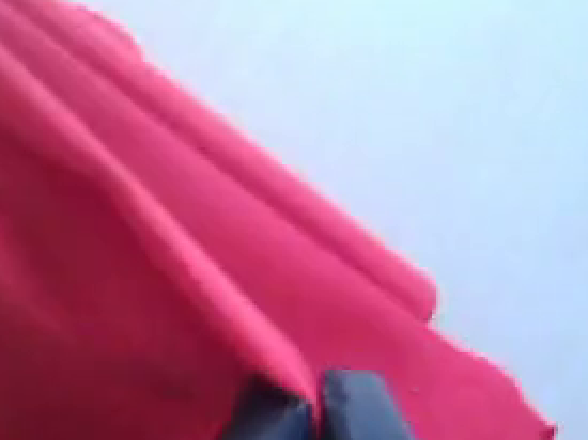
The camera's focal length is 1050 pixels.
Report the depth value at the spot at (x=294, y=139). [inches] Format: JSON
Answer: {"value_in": 9.1}
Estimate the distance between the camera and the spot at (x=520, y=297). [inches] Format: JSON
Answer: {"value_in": 9.7}
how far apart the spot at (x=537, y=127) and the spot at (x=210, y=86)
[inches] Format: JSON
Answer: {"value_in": 3.2}
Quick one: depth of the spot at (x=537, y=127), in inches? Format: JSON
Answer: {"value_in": 10.0}
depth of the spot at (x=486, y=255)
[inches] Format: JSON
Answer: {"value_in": 9.6}
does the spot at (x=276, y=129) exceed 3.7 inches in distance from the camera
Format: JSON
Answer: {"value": true}
